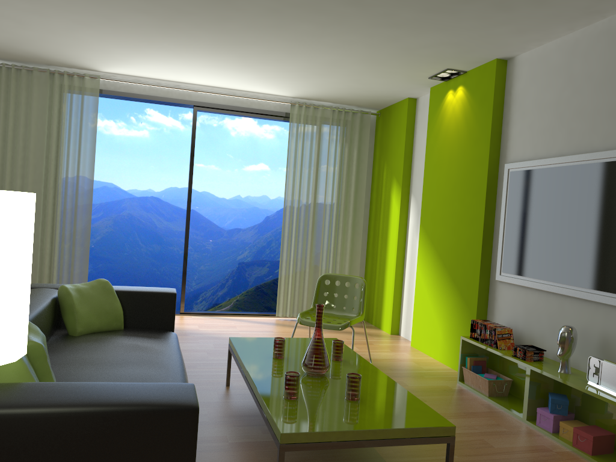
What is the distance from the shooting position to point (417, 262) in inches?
214

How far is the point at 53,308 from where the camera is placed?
11.0 ft

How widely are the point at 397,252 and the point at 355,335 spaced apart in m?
1.03

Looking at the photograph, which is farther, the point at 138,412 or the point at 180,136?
the point at 180,136

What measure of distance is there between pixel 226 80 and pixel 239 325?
8.71 ft

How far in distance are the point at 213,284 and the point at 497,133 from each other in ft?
29.9

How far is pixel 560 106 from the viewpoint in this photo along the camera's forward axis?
12.3 ft

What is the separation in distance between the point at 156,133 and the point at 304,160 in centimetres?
660

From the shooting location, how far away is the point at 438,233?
5066 millimetres

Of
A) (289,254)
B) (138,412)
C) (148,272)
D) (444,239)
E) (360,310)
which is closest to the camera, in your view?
(138,412)

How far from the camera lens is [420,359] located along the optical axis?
16.2 feet

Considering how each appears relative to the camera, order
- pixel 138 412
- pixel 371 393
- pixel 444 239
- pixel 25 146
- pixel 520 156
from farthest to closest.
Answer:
pixel 25 146, pixel 444 239, pixel 520 156, pixel 371 393, pixel 138 412

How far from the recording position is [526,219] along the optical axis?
13.0ft

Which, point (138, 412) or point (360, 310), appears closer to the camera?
point (138, 412)

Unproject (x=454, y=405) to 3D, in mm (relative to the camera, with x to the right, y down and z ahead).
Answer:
(1023, 1216, 3726)

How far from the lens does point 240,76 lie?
5.50 m

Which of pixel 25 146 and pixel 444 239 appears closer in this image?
pixel 444 239

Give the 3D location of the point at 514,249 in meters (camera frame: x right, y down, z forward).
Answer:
(1.58, 0.14, 4.08)

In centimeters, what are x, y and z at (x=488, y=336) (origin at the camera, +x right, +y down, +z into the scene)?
(135, 79, 397)

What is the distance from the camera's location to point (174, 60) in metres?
5.07

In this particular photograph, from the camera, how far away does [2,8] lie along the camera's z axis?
3994 millimetres

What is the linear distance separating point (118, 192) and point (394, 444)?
10.6 metres

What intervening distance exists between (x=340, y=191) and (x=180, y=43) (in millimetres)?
2747
